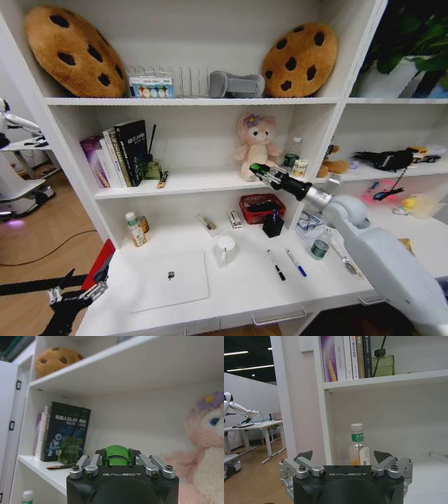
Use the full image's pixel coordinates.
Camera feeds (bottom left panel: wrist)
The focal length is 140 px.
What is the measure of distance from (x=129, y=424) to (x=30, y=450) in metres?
0.510

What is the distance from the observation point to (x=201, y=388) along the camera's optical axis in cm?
38.8

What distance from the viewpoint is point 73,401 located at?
2.726ft

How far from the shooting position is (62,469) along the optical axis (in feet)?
1.645

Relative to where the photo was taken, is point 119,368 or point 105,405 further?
point 105,405

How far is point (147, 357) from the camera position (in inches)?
11.65

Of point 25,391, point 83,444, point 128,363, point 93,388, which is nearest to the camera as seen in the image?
point 128,363

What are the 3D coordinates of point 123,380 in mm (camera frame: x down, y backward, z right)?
(-125, -438, 37)

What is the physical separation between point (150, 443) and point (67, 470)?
0.308 meters

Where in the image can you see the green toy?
(117, 456)

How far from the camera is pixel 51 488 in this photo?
2.508 feet

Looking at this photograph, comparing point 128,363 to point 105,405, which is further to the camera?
point 105,405

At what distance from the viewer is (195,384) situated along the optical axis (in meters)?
0.400

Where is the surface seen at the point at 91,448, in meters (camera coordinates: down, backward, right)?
(0.136, -0.665, -0.097)

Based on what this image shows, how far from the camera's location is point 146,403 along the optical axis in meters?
0.501

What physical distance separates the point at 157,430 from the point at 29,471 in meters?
0.642

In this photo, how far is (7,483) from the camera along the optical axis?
1.767m

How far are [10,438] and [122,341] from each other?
2.003 metres
